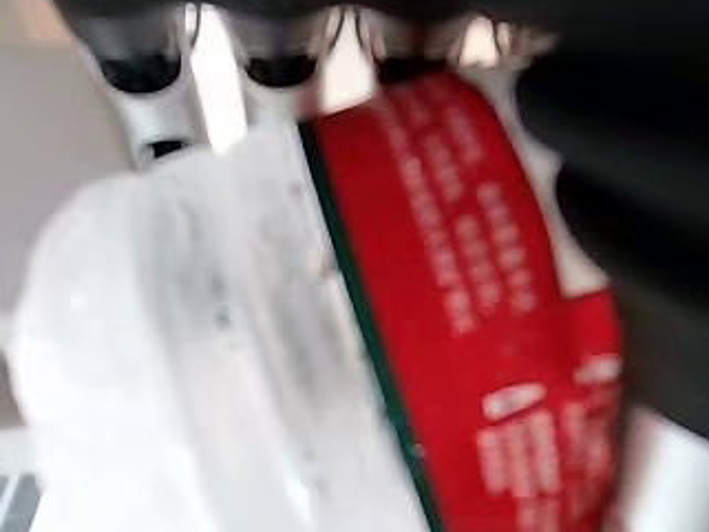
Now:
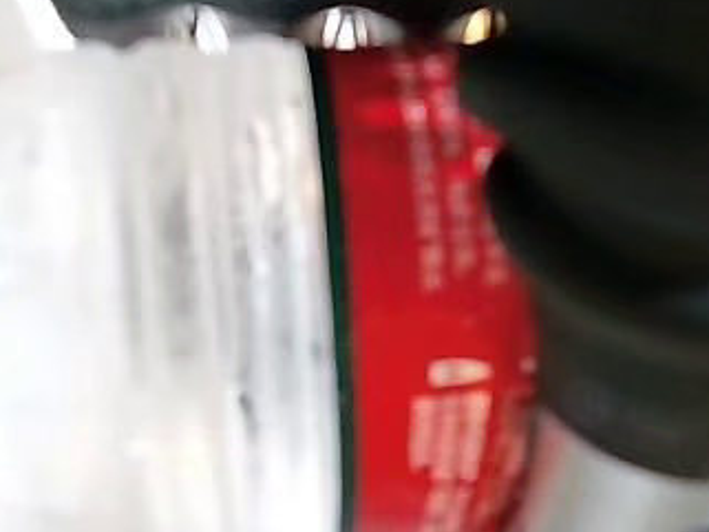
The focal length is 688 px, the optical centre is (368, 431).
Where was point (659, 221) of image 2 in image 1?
on the gripper
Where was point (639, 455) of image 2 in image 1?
on the gripper
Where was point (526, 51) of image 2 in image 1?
on the gripper
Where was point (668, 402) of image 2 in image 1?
on the gripper
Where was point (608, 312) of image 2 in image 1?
on the gripper
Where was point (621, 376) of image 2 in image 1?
on the gripper
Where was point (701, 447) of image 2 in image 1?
on the gripper
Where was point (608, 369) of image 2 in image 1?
on the gripper
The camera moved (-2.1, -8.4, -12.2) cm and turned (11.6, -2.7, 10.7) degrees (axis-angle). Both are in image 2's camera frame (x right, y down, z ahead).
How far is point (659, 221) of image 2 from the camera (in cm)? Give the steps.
Same point in image 1: it moves with the camera, so can't triangulate
Depth ≈ 5.6 cm
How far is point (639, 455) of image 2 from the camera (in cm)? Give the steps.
Same point in image 1: it moves with the camera, so can't triangulate
Depth ≈ 7.7 cm
